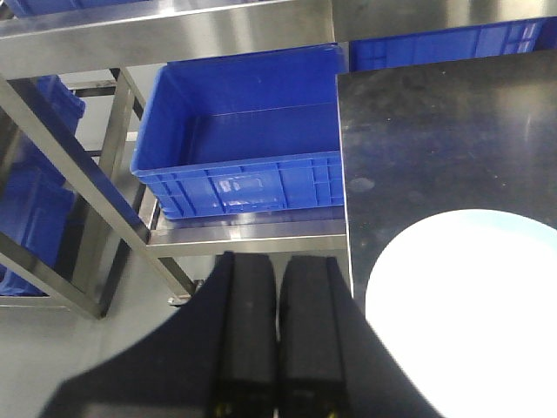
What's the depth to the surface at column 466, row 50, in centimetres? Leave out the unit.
91.2
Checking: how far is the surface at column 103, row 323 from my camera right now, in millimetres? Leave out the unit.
1300
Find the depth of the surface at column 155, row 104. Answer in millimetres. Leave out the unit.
961
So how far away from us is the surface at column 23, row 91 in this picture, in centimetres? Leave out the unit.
59.7
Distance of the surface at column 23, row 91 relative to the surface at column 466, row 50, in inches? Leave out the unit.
32.7
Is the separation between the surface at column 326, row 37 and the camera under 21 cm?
No.
